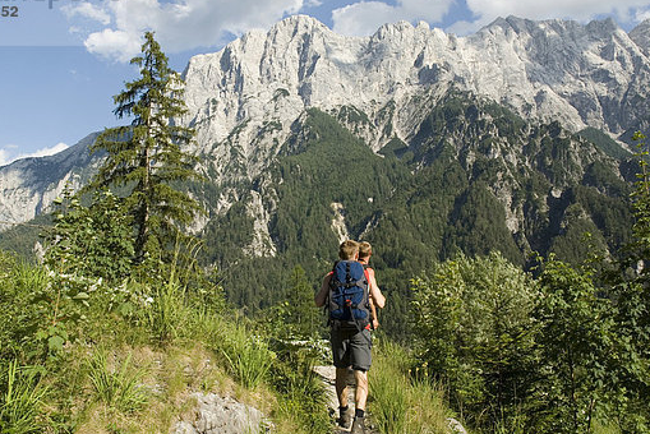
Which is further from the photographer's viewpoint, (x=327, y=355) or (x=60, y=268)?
(x=327, y=355)

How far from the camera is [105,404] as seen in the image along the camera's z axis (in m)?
3.98

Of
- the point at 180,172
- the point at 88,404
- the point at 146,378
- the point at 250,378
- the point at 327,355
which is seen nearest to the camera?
the point at 88,404

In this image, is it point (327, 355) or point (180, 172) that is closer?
point (327, 355)

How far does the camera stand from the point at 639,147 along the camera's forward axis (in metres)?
8.89

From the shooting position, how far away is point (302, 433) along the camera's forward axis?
487 centimetres

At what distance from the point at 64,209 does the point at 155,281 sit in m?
3.11

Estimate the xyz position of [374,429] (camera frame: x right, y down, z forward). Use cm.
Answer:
(70, 303, 576)

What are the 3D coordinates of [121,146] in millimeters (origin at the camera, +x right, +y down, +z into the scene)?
(-8312, -2898, 15990)

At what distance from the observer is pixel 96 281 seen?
17.5 feet

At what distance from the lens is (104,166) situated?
15563 mm

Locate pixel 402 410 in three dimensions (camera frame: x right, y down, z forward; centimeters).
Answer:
(107, 268, 560)

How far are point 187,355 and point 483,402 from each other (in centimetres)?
699

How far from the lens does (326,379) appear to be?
7.42 m

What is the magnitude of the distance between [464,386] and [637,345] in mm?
3492

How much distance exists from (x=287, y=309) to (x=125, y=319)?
3969 millimetres

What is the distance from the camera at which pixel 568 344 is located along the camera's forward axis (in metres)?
8.33

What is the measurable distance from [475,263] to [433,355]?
19.7 metres

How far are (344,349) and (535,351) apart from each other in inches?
237

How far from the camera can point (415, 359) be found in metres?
9.22

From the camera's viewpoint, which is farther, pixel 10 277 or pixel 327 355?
pixel 327 355

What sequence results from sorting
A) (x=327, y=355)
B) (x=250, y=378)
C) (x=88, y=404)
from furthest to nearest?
(x=327, y=355)
(x=250, y=378)
(x=88, y=404)

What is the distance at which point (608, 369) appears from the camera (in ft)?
25.9
